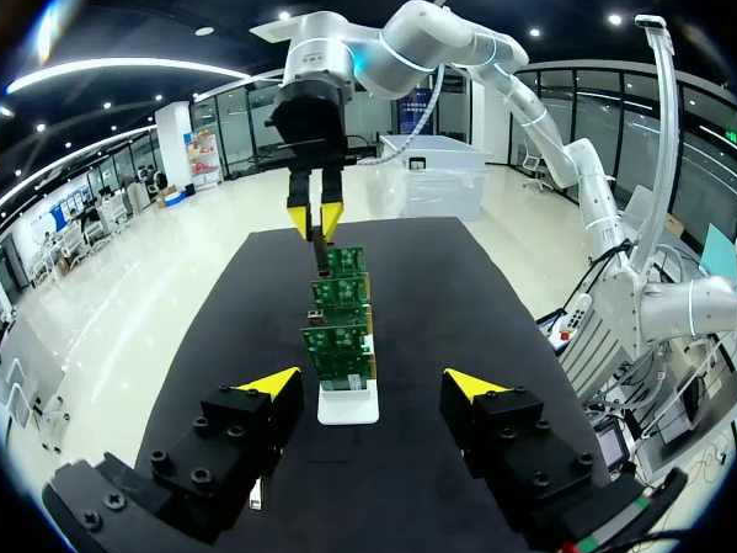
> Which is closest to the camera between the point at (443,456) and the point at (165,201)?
the point at (443,456)
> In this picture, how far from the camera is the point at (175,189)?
4.59 m
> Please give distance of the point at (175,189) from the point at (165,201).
0.40 m
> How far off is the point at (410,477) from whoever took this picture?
0.23 m
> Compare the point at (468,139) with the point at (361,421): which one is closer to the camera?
the point at (361,421)
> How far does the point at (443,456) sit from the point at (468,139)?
5.94 m
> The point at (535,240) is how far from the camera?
2.24 m
